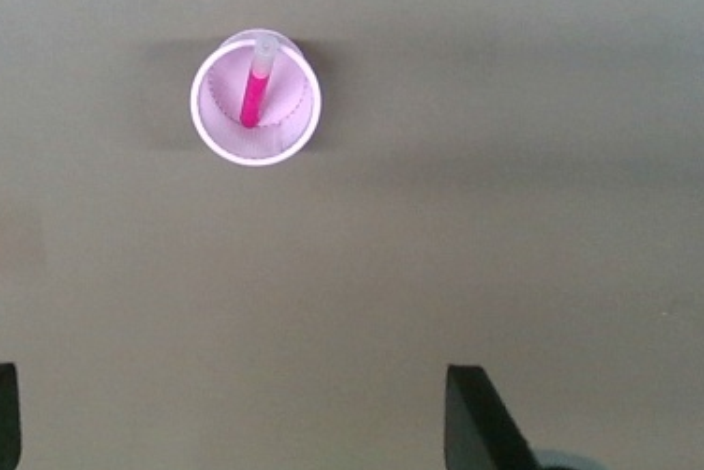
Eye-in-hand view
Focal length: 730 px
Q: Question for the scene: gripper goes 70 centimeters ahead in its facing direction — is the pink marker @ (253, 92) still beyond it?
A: no
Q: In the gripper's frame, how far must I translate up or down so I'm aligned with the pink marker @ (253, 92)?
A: up: 6.0 centimeters
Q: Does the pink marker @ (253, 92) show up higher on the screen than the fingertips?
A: yes
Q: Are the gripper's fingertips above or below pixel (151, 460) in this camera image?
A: above
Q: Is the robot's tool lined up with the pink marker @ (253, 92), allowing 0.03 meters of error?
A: no
